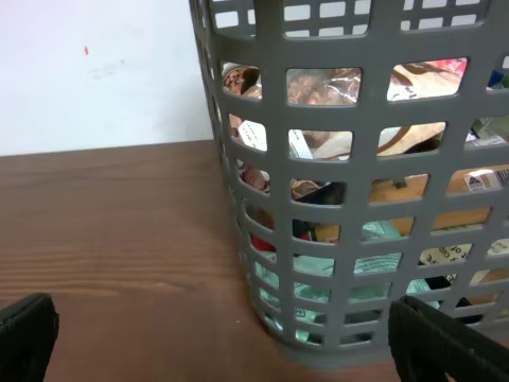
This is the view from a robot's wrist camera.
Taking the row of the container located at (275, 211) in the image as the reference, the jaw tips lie below it.
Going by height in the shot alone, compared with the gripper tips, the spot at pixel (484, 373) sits lower.
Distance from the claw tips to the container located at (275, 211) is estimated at 73 millimeters.
